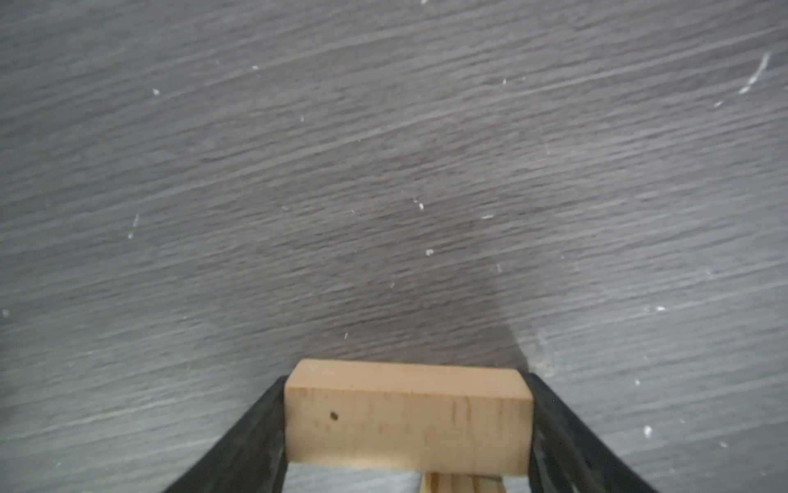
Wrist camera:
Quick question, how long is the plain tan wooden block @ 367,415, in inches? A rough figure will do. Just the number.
3
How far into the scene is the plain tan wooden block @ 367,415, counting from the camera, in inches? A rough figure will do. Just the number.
3
